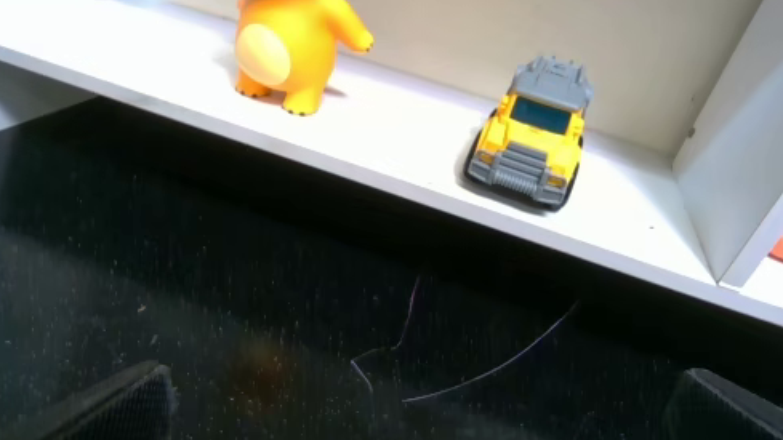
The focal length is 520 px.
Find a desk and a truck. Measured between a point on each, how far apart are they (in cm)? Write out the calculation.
Desk: pixel (210, 322), depth ~ 30.8 cm
Truck: pixel (532, 135), depth ~ 29.2 cm
Gap across the image ~ 21.6 cm
Depth gap = 30.8 - 29.2 = 1.6 cm
Total distance = sqrt(gap across the image**2 + depth gap**2) = sqrt(21.6**2 + 1.6**2) = 21.7 cm
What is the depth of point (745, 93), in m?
0.326
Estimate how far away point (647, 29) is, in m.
0.386
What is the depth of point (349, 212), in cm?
43.9
